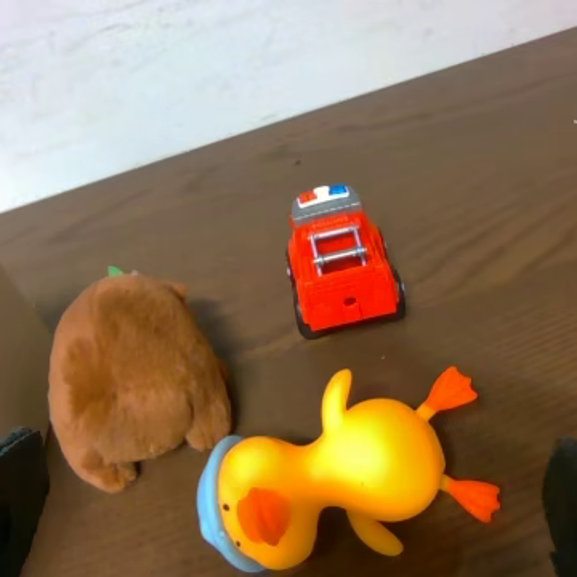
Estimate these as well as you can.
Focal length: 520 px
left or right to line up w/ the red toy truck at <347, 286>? right
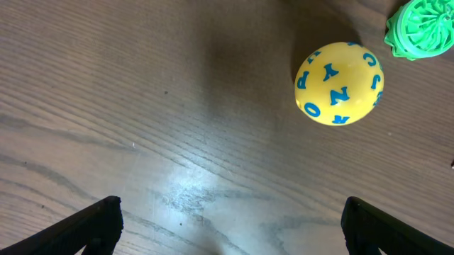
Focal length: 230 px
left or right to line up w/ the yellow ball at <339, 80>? right
